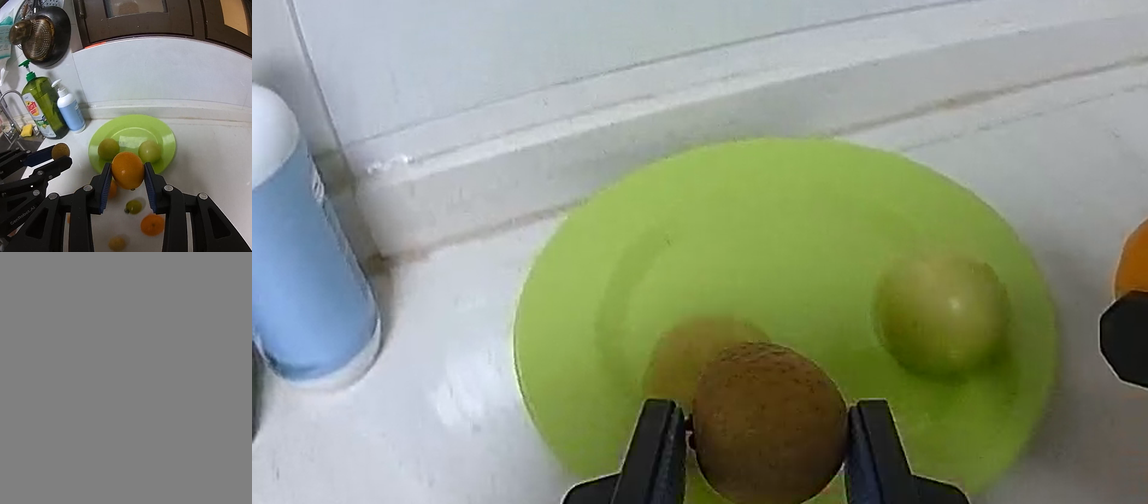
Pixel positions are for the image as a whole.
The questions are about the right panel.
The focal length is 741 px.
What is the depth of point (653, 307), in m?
0.313
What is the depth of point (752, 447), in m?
0.108
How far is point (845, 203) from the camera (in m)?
0.355
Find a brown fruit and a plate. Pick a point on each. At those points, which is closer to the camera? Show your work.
Brown fruit: pixel (770, 424), depth ≈ 10.9 cm
Plate: pixel (773, 199), depth ≈ 35.8 cm
Comparison: 10.9 < 35.8
Closer: brown fruit
